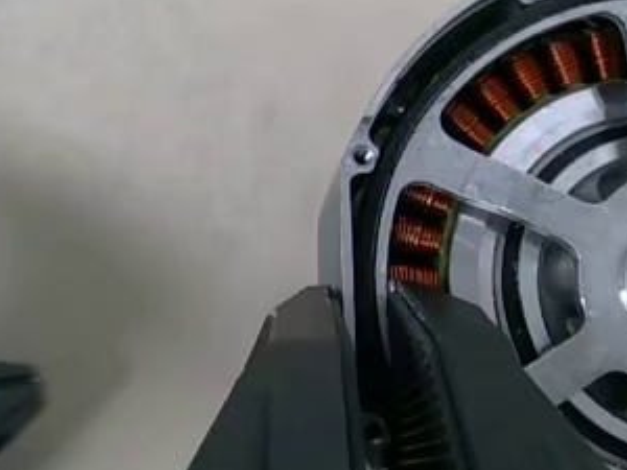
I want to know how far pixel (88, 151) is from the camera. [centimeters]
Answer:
20.9 cm
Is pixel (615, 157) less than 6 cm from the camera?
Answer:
no
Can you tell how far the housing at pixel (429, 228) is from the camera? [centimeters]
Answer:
10.2 cm
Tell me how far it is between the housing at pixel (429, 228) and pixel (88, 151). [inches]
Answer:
5.1 in
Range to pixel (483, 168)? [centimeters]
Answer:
9.9 cm
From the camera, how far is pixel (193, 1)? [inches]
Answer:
8.7 in
